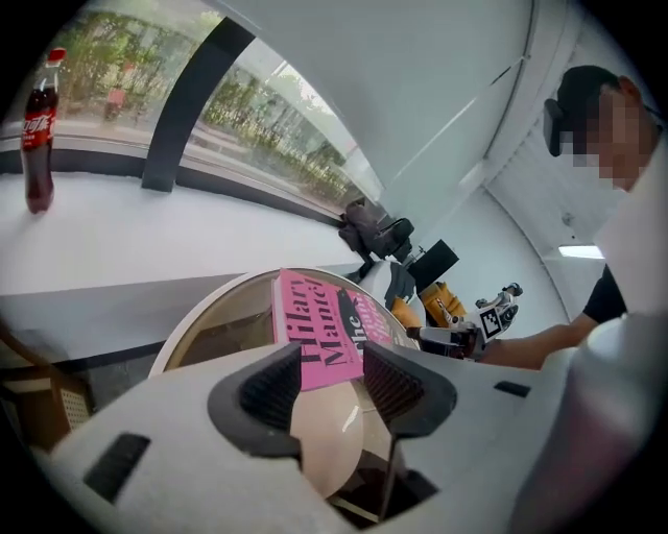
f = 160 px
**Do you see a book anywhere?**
Yes.

